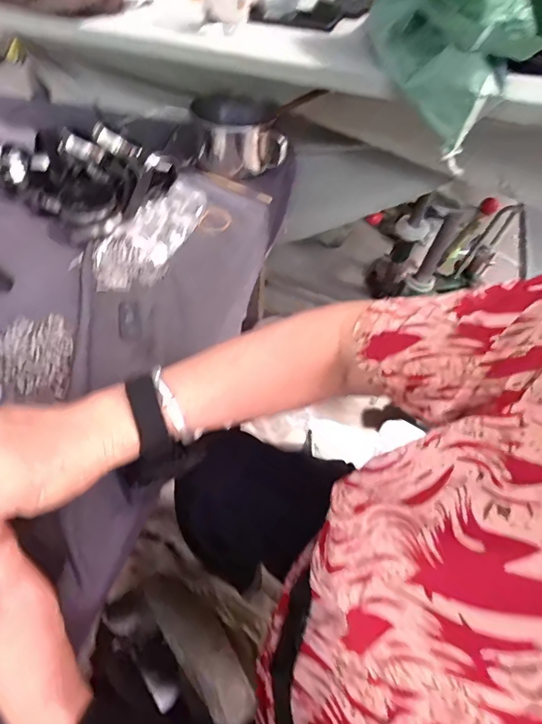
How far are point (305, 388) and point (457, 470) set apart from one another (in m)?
0.134

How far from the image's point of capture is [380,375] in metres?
0.333

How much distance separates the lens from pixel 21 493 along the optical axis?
11.18 inches

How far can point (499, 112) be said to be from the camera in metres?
0.494

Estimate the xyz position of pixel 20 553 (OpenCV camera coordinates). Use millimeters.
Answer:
(-165, 122, 293)

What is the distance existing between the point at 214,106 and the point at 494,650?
0.736m

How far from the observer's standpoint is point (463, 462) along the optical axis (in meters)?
0.260

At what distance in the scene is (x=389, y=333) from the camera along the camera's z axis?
0.319 m

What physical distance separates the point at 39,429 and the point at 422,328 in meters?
0.266

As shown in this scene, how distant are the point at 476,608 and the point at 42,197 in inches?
24.42

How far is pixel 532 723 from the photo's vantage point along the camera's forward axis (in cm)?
18.0

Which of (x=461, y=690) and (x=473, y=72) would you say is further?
(x=473, y=72)

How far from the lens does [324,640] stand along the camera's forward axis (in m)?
0.316

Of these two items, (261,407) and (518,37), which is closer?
(261,407)

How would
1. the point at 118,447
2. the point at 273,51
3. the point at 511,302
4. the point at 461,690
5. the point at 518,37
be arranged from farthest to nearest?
1. the point at 273,51
2. the point at 518,37
3. the point at 118,447
4. the point at 511,302
5. the point at 461,690

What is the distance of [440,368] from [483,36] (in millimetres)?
370

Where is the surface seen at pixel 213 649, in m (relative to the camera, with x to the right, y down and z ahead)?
(-0.079, 0.351, 0.613)

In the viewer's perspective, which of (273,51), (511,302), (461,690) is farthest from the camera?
(273,51)

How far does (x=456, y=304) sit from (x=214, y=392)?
0.182m

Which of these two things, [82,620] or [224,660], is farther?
[224,660]

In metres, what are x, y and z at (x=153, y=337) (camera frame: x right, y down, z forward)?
(-0.131, -0.029, 0.478)

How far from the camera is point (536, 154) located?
611 millimetres

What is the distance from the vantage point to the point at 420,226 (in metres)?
1.074
